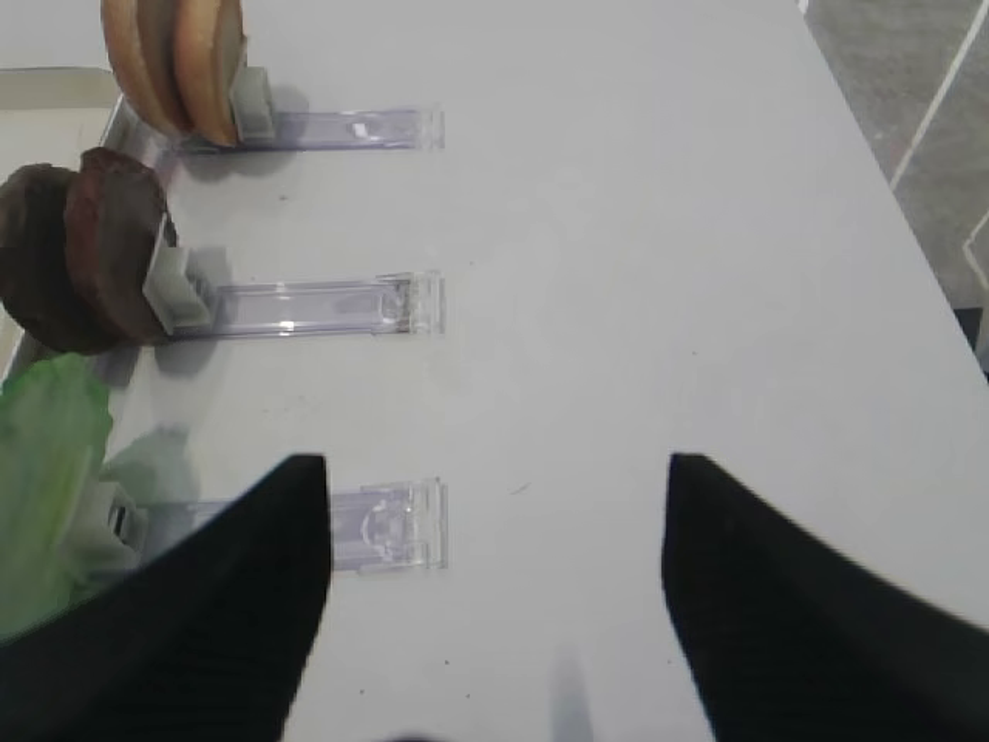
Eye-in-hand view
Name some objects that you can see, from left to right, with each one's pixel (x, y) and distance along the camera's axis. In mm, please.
brown toy meat patty: [37, 291]; 327 mm
green toy lettuce: [56, 422]; 274 mm
brown toy meat patty: [116, 206]; 334 mm
clear plastic rail: [397, 526]; 333 mm
clear plastic rail: [404, 129]; 493 mm
clear plastic rail: [407, 303]; 407 mm

